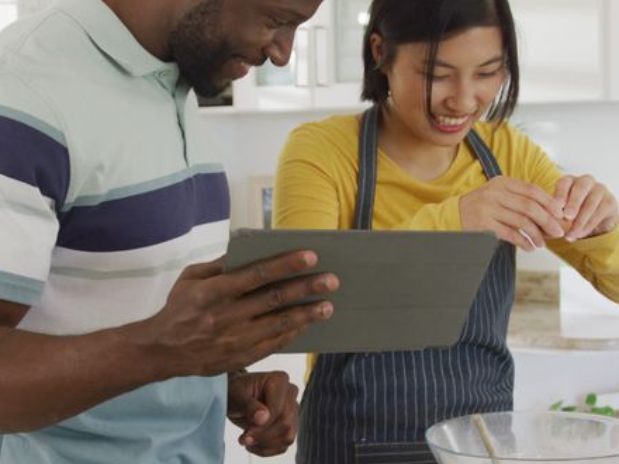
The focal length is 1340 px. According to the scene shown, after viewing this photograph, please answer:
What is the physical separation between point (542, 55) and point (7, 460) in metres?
2.15

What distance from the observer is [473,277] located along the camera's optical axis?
1.31m

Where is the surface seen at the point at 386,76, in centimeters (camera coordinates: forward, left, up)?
(185, -11, 21)

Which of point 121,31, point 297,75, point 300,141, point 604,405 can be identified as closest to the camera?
point 121,31

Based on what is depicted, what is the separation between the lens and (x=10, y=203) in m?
1.19

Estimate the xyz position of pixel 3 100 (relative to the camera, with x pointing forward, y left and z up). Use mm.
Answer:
(1227, 281, 121)

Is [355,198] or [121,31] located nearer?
[121,31]

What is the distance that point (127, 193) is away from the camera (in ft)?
4.34

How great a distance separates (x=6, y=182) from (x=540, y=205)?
28.1 inches

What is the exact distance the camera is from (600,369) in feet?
11.1

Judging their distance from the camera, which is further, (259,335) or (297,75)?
(297,75)

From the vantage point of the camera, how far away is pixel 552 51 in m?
3.21

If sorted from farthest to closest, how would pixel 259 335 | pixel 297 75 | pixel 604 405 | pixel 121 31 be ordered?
1. pixel 297 75
2. pixel 604 405
3. pixel 121 31
4. pixel 259 335

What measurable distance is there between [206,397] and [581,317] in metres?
1.97

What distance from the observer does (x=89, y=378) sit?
1173 millimetres

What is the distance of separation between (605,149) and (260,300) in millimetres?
2444

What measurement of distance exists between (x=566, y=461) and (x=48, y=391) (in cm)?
48

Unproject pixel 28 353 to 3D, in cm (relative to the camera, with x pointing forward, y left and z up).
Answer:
(117, 25, -11)

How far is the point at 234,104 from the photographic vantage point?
13.6 ft

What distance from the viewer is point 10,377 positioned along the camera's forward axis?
3.80ft

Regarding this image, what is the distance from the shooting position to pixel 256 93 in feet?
13.1

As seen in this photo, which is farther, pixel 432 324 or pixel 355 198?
pixel 355 198

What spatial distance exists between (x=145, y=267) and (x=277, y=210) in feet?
1.68
